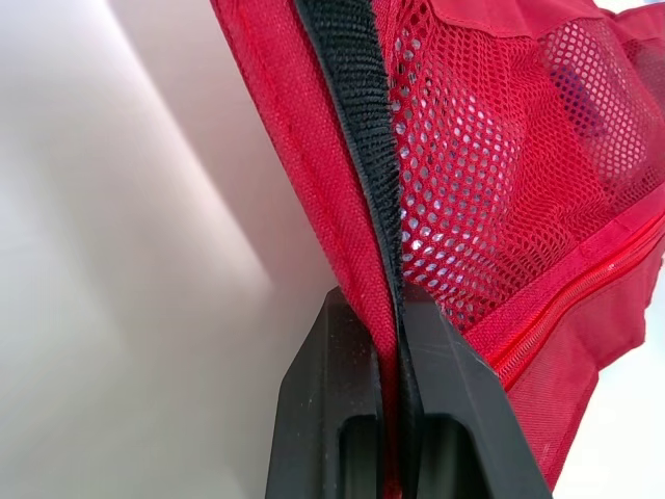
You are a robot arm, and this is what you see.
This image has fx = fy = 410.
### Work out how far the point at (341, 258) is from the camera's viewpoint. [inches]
2.6

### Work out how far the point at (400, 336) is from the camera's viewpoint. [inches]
2.6

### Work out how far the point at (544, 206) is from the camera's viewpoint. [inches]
5.3

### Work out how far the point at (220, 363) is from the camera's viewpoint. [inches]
3.3

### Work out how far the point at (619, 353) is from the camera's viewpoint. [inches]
6.3

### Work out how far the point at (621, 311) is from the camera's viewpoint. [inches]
6.0

